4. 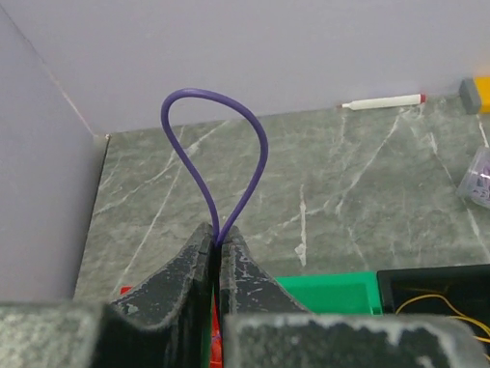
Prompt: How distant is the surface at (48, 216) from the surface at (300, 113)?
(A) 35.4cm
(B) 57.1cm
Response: A

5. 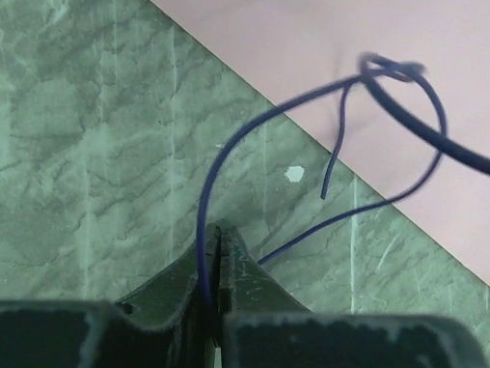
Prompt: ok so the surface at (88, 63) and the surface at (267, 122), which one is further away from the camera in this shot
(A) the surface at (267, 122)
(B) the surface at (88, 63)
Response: A

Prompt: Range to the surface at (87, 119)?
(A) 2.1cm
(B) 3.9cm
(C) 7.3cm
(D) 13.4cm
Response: D

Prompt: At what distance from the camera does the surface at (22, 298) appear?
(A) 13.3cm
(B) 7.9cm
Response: A

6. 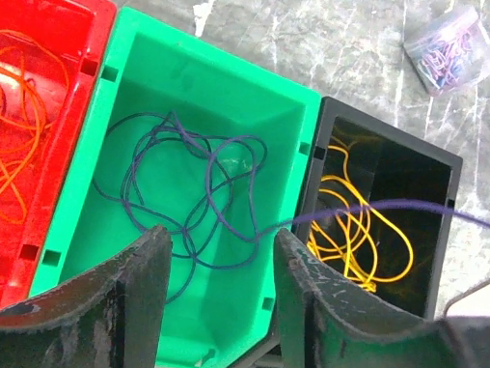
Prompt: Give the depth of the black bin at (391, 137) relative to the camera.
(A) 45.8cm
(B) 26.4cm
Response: B

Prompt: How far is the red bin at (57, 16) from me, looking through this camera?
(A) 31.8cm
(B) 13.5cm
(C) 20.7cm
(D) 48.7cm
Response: C

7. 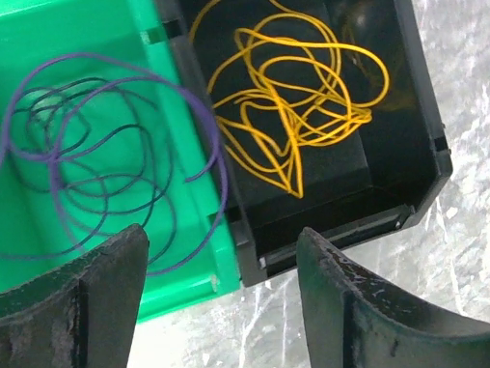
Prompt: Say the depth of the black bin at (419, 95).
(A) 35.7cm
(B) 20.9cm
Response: B

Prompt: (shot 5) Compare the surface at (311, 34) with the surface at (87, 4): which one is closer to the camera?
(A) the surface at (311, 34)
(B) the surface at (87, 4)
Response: B

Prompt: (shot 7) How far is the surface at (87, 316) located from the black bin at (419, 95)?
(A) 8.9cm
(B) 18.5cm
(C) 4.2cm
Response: B

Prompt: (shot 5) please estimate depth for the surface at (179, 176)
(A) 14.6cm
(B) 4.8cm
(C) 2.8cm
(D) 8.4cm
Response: A

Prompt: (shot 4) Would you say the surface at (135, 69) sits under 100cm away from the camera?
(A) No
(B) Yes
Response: B

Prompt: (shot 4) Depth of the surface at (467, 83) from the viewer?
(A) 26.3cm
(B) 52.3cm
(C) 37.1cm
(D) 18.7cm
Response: B

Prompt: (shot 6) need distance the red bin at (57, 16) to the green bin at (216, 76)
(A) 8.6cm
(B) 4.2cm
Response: A

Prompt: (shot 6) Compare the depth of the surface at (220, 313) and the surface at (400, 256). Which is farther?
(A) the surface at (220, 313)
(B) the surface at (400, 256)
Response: B

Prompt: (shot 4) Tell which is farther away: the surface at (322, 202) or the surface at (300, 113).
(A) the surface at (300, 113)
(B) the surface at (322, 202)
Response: A

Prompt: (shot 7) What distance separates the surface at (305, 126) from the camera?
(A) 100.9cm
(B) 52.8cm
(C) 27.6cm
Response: C

